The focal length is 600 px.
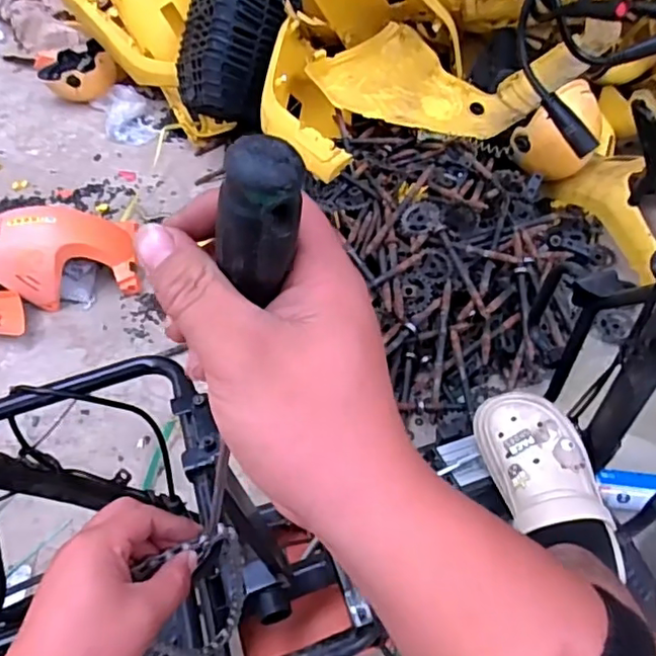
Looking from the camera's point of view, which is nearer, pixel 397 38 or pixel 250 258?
pixel 250 258

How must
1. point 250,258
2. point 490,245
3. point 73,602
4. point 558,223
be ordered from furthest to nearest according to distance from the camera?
point 558,223, point 490,245, point 73,602, point 250,258

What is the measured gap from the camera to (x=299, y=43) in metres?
1.720

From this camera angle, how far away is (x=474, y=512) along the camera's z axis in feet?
0.699

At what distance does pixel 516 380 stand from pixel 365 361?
47.57 inches

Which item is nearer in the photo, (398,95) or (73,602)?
(73,602)

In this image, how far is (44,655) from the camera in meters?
0.329

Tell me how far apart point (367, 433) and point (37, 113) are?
2570 mm

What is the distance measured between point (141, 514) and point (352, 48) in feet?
5.447

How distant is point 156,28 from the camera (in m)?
2.201

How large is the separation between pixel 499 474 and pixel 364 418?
2.049 feet

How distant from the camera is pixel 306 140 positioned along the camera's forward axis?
137.7cm

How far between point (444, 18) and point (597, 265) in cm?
80.4

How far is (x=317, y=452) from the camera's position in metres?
0.195

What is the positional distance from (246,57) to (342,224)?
2.329 ft

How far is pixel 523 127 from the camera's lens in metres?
1.515

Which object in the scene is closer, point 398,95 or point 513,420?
point 513,420

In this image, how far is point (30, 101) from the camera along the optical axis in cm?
242.4

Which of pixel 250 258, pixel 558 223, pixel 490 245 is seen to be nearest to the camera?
pixel 250 258

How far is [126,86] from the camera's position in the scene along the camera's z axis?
234.6cm

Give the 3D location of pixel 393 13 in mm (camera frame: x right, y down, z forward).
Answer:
(190, -916, 1751)

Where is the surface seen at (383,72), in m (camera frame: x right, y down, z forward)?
(0.158, -0.731, 1.718)

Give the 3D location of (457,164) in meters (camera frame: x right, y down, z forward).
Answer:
(0.330, -0.418, 1.537)
